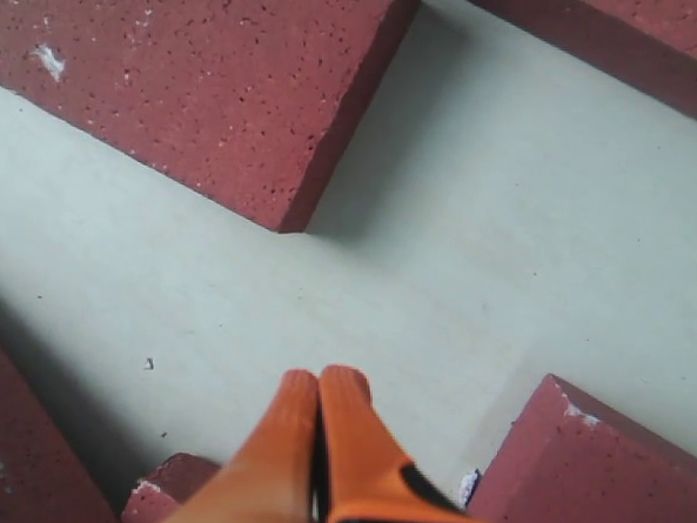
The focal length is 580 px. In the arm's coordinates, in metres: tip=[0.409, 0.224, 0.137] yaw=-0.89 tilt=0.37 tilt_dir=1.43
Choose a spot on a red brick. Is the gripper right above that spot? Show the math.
Red brick: pixel (639, 41)
Spot straight below the gripper: (400, 298)
Gap right in the picture ≈ 0.083 m
Gap up in the picture ≈ 0.101 m
Picture right, in the arm's axes = (cos(yaw), sin(yaw)) = (cos(-0.89), sin(-0.89)) = (0.629, -0.777)
Picture up, in the arm's axes = (-sin(yaw), cos(yaw)) = (0.777, 0.629)
Move = gap right × picture right + gap up × picture up = 0.083 × (0.629, -0.777) + 0.101 × (0.777, 0.629) = (0.131, -0.001) m
Goal = tip + move = (0.409, 0.224) + (0.131, -0.001) = (0.540, 0.223) m
Length of the move = √(0.131² + (-0.001)²) = 0.131 m
Lined up (within 0.02 m)? 0.131 ≥ 0.02, so no
